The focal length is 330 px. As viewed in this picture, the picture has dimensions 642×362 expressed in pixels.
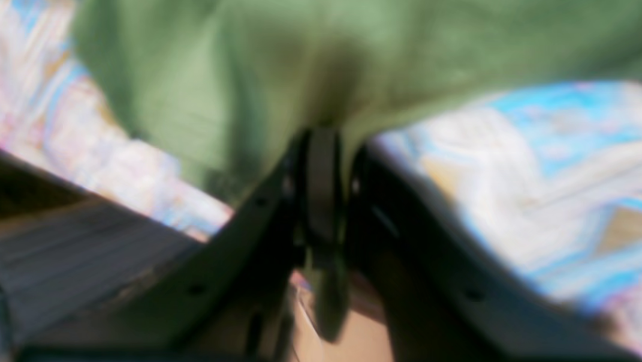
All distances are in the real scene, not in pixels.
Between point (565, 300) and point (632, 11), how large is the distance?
0.081m

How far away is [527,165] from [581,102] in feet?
0.072

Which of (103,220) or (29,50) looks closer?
(29,50)

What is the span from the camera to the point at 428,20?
90mm

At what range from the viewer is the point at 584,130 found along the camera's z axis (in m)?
0.089

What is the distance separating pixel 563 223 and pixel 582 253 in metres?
0.011

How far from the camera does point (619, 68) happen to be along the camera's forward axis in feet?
0.254

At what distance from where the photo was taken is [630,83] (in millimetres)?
81

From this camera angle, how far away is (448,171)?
0.319 ft

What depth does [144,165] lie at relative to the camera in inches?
6.26

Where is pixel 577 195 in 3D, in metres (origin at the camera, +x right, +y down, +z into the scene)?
(0.075, 0.004, 0.093)

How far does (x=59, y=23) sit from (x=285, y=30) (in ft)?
0.425

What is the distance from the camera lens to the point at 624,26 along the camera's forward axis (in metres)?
0.074

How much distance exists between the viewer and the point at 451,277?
61mm

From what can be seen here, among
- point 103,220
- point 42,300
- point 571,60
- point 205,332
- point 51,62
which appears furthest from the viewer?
point 103,220

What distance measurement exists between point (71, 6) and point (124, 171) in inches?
3.14

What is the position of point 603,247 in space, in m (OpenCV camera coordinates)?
(0.083, 0.019, 0.093)

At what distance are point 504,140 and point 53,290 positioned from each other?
0.318 metres

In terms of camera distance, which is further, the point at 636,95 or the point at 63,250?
the point at 63,250

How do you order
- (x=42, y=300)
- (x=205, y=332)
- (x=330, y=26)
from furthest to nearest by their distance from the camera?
(x=42, y=300) > (x=330, y=26) > (x=205, y=332)

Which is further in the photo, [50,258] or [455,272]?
[50,258]

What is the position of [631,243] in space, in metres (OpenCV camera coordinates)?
(0.089, 0.018, 0.090)

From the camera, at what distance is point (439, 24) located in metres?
0.089
